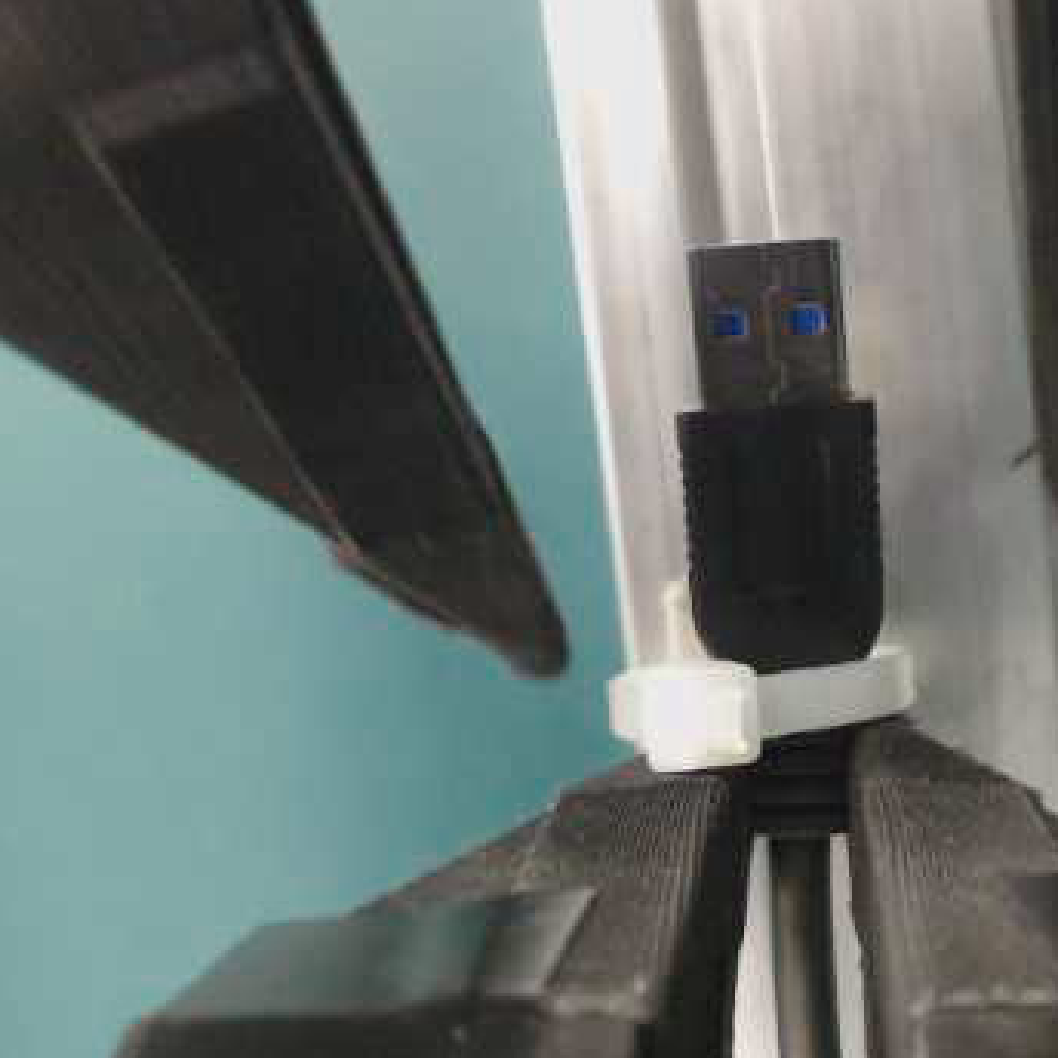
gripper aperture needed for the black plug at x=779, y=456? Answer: 0.015 m.
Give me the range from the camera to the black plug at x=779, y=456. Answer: 0.155 m.
